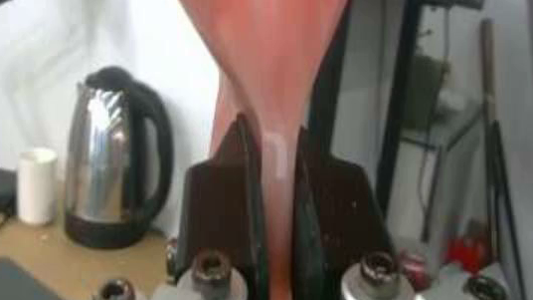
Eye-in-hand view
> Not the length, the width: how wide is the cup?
Edge to edge, the cup spans 6.7cm.
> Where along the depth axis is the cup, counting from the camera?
The cup appears at a camera distance of 88.0cm.
